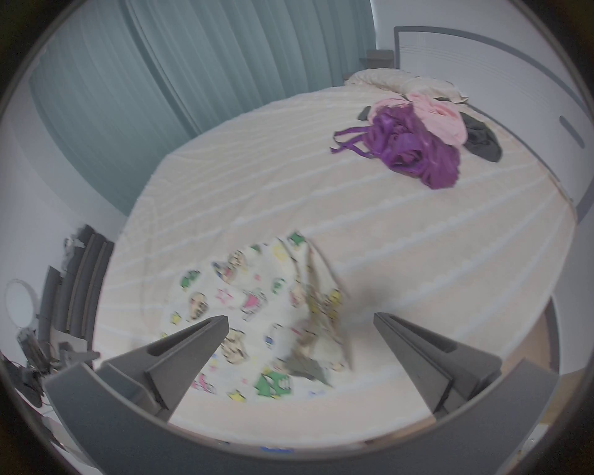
(1) Point [201, 221] and point [326, 228]: which one is nearer to the camera?
(A) point [326, 228]
(B) point [201, 221]
Solution: A
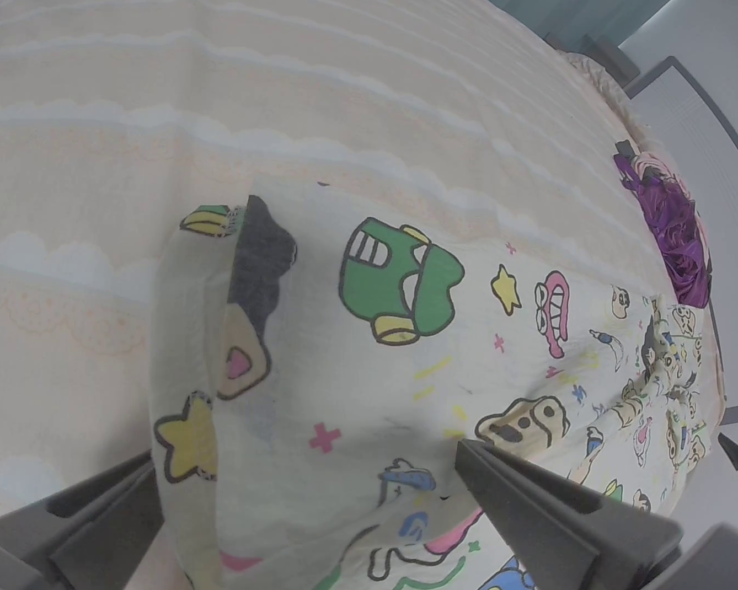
(2) Point [101, 434] and point [349, 183]: which one is nearer to the camera?
(A) point [101, 434]
(B) point [349, 183]
Solution: A
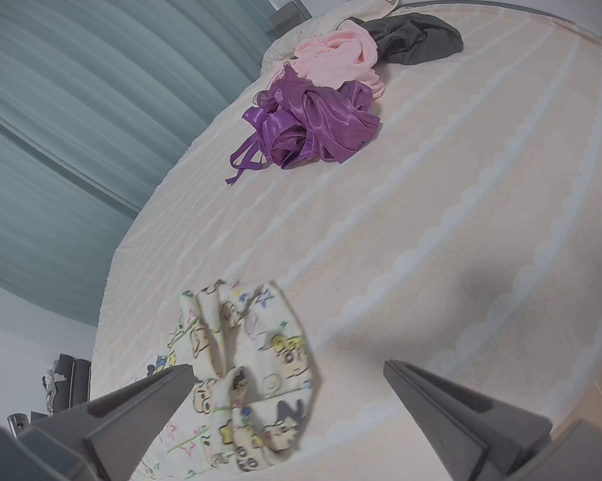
(3) Point [158, 418] and point [436, 96]: which one is nearer to the camera?
(A) point [436, 96]
(B) point [158, 418]
Solution: B
